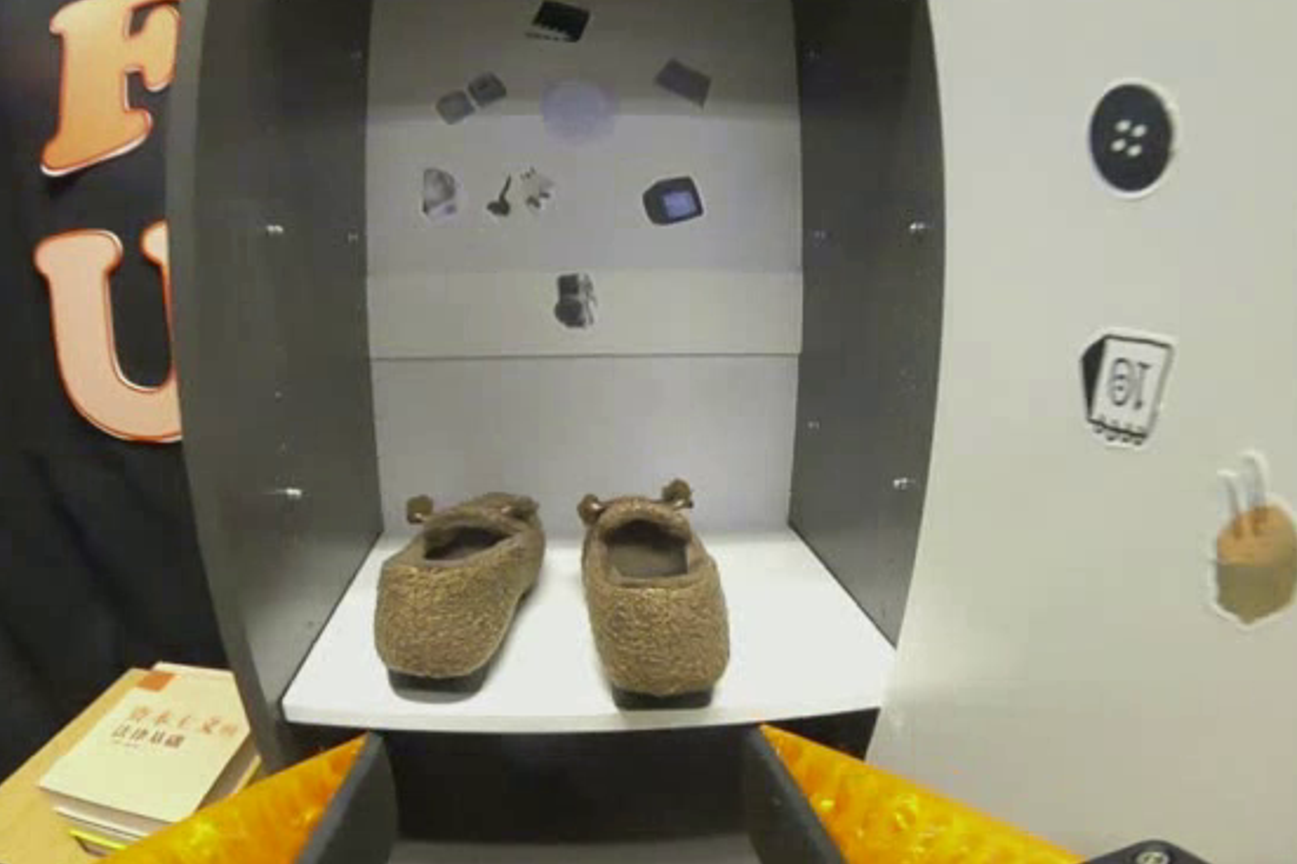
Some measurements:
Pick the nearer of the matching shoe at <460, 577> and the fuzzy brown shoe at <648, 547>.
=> matching shoe
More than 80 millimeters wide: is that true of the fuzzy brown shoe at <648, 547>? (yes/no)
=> No
